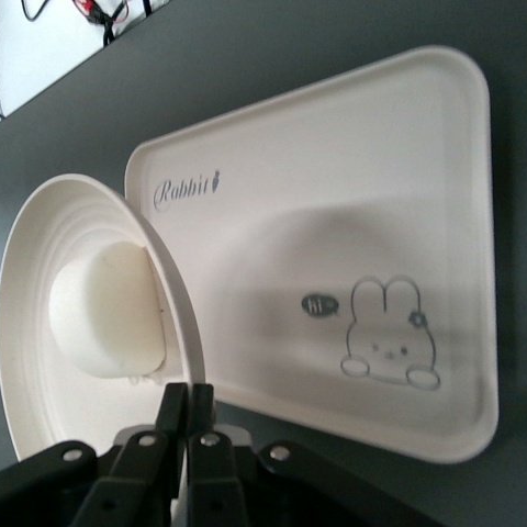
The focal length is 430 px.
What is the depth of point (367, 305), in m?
0.255
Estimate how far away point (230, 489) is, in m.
0.092
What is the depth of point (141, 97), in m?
0.406
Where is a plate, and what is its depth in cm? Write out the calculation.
Location: (321, 216)
Endpoints: (305, 87), (316, 428)
Size in the image = √((316 − 305)² + (428 − 87)²) = 341 px
True size ≈ 22.6 cm
Distance from the camera = focal length × true size / size in the image = 430 × 22.6 / 341 = 28.5 cm
